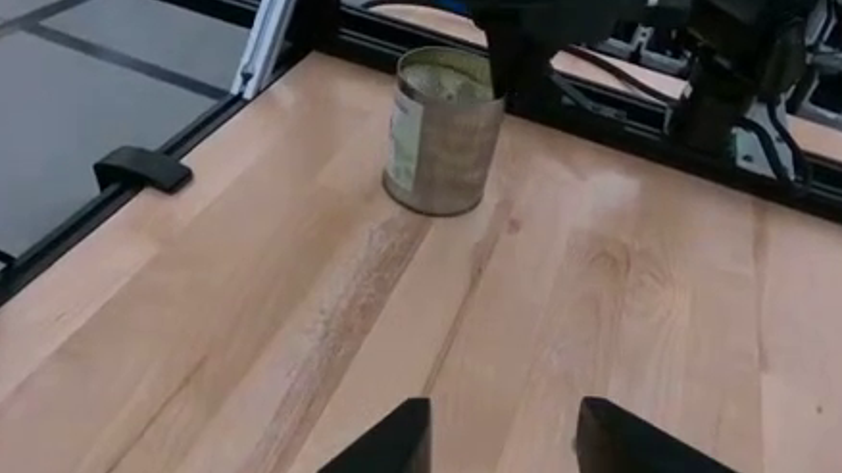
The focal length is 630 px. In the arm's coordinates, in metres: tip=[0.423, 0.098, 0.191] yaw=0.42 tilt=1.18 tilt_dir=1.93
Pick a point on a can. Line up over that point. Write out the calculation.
Can: pixel (448, 108)
Going straight down, the gripper lands: below the image
Offset right in the image ≈ 0.008 m
Offset up in the image ≈ 0.309 m
Image right, in the arm's axes = (cos(yaw), sin(yaw)) = (cos(0.42), sin(0.42)) = (0.913, 0.408)
Image up, in the arm's axes = (-sin(yaw), cos(yaw)) = (-0.408, 0.913)
Move = offset right * image right + offset up * image up = 0.008 * (0.913, 0.408) + 0.309 * (-0.408, 0.913) = (-0.119, 0.285) m
New position = tip + move = (0.423, 0.098) + (-0.119, 0.285) = (0.304, 0.383) m
Length of the move = sqrt((-0.119)^2 + 0.285^2) = 0.309 m
Already lined up (within 0.02 m)? 0.309 >= 0.02, so no
